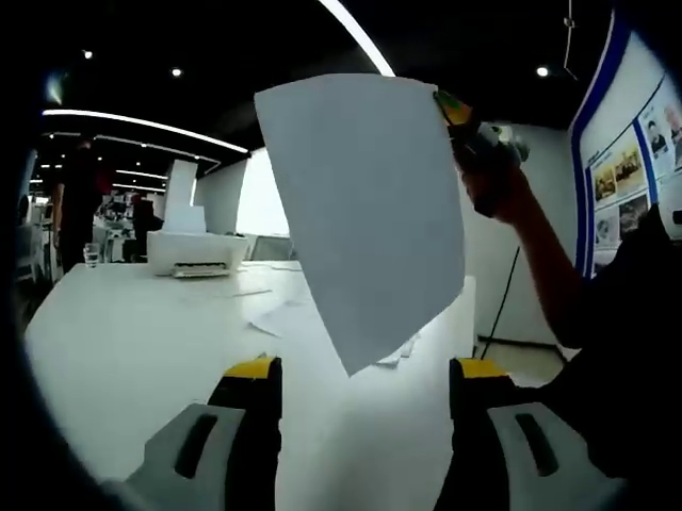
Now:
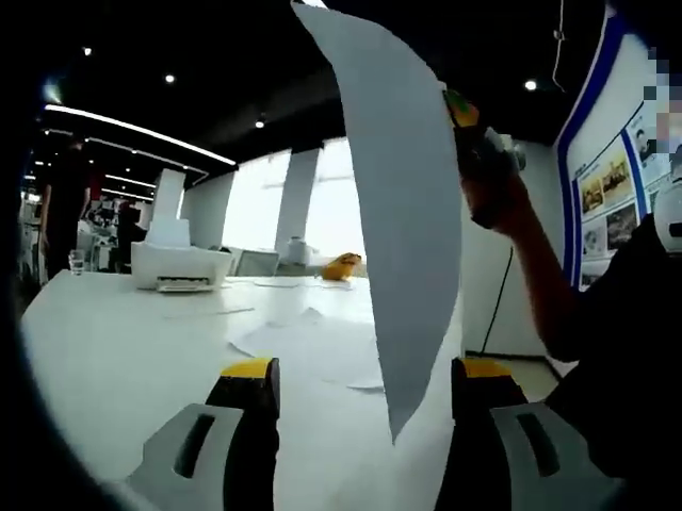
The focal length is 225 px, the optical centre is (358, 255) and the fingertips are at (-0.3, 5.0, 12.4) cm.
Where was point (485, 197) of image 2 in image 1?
[485, 188]
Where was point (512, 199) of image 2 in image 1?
[512, 189]
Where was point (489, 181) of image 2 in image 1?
[488, 173]
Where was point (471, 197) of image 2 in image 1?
[471, 189]
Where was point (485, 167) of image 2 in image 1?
[481, 161]
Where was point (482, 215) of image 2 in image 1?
[483, 204]
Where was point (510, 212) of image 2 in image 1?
[511, 201]
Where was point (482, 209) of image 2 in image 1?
[482, 198]
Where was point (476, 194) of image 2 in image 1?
[476, 185]
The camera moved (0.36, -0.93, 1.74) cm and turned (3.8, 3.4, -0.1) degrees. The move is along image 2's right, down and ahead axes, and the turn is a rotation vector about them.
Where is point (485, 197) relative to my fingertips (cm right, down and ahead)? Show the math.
In image 1: (485, 188)
Lens distortion: too large to triangulate
Estimated depth ~ 24.2 cm
Right of the camera ~ 15.7 cm
Down from the camera ~ -7.3 cm
From the fingertips = (right, down, depth) - fingertips = (15.7, -7.3, 24.2) - (-0.3, 5.0, 12.4) = (16.0, -12.3, 11.8) cm
If I closed now, would that point be between the fingertips? no
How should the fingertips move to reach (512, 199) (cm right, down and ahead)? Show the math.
In image 1: (512, 189)
Lens distortion: too large to triangulate
Estimated depth ~ 23.7 cm
Right of the camera ~ 19.9 cm
Down from the camera ~ -7.3 cm
From the fingertips = (right, down, depth) - fingertips = (19.9, -7.3, 23.7) - (-0.3, 5.0, 12.4) = (20.2, -12.3, 11.3) cm
If I closed now, would that point be between the fingertips? no
